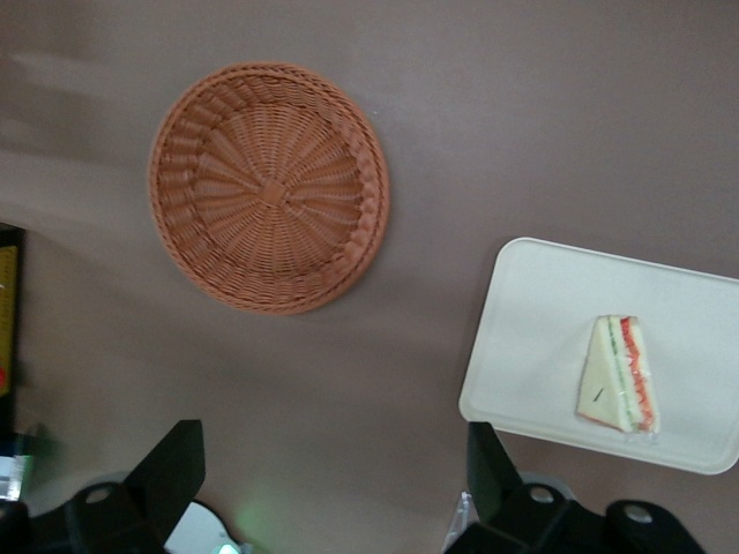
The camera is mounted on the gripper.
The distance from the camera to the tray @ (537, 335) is 58.9 cm.
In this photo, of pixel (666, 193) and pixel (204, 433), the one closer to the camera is pixel (666, 193).
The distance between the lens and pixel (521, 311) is 58.3 cm.
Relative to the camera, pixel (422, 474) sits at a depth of 65.4 cm.
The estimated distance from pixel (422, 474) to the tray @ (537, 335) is 26.5 cm.
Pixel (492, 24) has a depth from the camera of 51.1 cm.
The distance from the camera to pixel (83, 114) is 57.9 cm.
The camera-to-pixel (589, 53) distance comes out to 50.9 cm.
